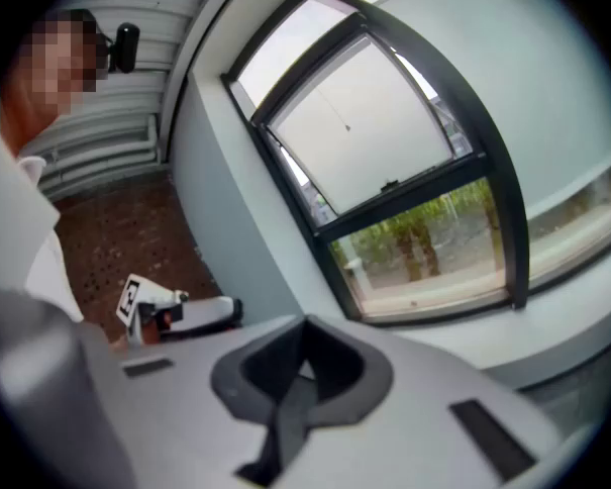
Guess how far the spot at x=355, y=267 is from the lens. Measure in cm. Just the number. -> 101.6
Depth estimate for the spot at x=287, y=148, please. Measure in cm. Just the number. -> 87.6
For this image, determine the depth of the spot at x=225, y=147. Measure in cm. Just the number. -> 64.8
